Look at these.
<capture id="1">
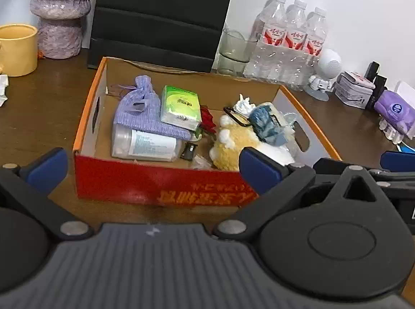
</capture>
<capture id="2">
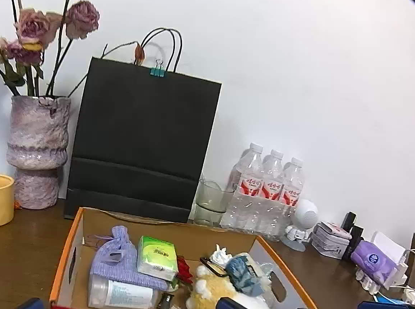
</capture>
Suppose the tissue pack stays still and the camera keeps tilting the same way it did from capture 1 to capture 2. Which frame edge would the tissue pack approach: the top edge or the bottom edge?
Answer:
The bottom edge.
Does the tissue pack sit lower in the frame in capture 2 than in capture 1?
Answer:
Yes.
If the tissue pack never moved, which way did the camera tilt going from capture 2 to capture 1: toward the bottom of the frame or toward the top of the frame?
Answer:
Toward the bottom of the frame.
